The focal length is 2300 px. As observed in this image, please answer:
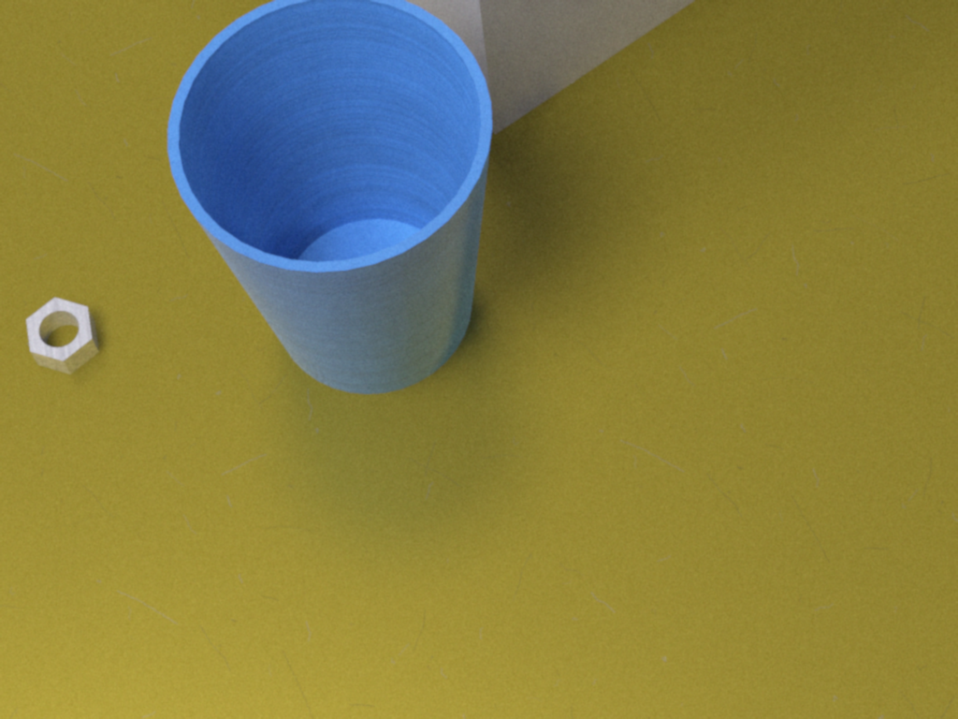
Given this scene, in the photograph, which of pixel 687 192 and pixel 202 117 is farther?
pixel 687 192

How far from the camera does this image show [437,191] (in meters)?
0.693

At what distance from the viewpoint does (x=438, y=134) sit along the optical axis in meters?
0.667

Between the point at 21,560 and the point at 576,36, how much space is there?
0.235m

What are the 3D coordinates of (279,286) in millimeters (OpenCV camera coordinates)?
(-54, -19, 616)

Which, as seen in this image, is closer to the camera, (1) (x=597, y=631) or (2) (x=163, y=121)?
(1) (x=597, y=631)

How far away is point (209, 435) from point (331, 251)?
0.230 feet

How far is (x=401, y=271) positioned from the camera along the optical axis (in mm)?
610

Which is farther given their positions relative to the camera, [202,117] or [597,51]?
[597,51]

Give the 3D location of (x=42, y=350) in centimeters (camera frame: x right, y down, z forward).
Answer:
(-13.4, -0.3, 70.4)

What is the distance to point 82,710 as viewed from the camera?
2.184 feet

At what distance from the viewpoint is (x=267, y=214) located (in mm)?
689

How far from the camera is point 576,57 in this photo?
0.731 meters

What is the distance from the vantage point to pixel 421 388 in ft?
2.300

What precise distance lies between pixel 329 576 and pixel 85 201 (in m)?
0.152

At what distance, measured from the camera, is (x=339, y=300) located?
619 millimetres

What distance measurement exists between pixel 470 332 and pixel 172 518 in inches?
4.21
